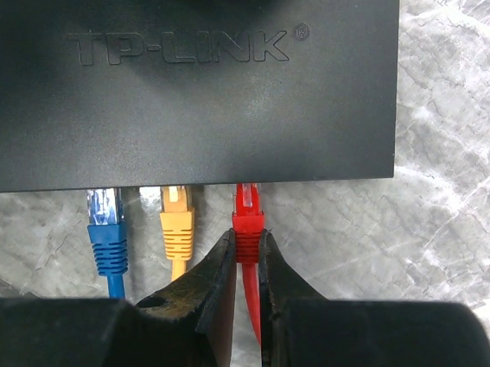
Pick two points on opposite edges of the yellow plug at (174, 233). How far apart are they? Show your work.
True size ≈ 1.3 cm
Endpoints: (163, 233), (193, 233)
Size in pixels = 193 − 163 = 30 px
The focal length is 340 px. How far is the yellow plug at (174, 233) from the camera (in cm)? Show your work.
Distance from the camera = focal length × true size ÷ size in pixels = 340 × 1.3 ÷ 30 = 14.7 cm
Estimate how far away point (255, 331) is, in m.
0.160
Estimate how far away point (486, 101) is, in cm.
15.4
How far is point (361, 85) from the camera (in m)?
0.125
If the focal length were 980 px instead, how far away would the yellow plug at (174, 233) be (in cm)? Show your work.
Distance from the camera = focal length × true size ÷ size in pixels = 980 × 1.3 ÷ 30 = 42.5 cm
